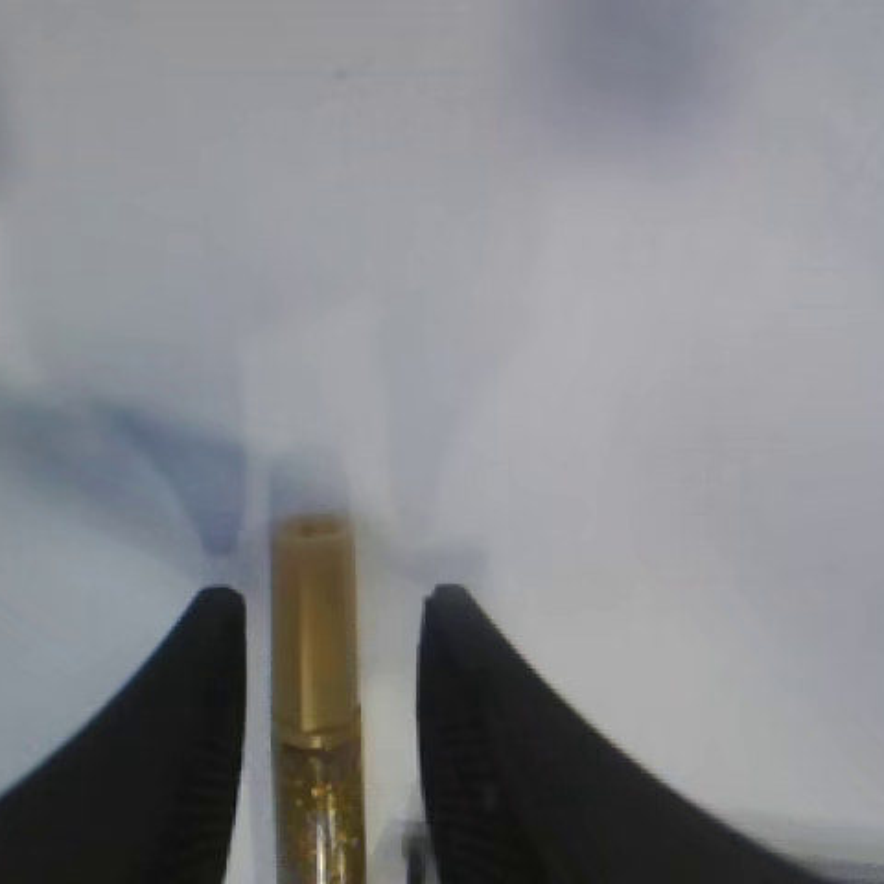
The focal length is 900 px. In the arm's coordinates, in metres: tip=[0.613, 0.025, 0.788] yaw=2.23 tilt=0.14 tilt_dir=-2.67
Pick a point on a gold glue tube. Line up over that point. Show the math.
Gold glue tube: pixel (314, 584)
Where the gripper would land: (331, 613)
Gap right in the picture ≈ -0.002 m
Gap up in the picture ≈ 0.004 m
Picture right, in the arm's axes = (cos(yaw), sin(yaw)) = (cos(2.23), sin(2.23)) = (-0.612, 0.790)
Picture up, in the arm's axes = (-sin(yaw), cos(yaw)) = (-0.790, -0.612)
Move = gap right · picture right + gap up · picture up = -0.002 · (-0.612, 0.790) + 0.004 · (-0.790, -0.612) = (-0.002, -0.004) m
Target = tip + move = (0.613, 0.025) + (-0.002, -0.004) = (0.611, 0.021) m
Distance to move = √((-0.002)² + (-0.004)²) = 0.004 m
Lined up before the move (within 0.02 m)? 0.004 < 0.02, so yes
